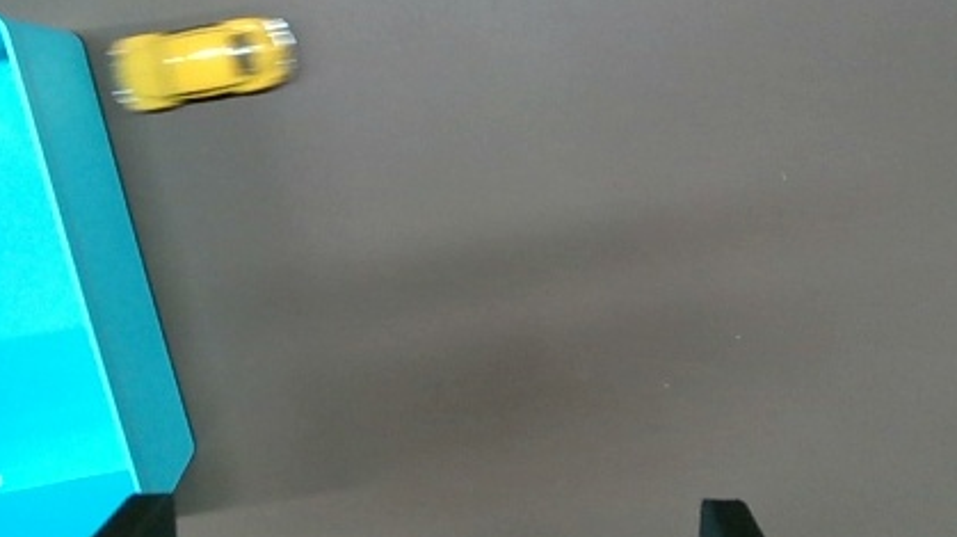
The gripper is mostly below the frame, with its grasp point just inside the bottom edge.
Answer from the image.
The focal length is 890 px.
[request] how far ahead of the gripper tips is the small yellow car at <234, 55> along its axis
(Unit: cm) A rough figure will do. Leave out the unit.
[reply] 39
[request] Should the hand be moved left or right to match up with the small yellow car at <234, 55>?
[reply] left
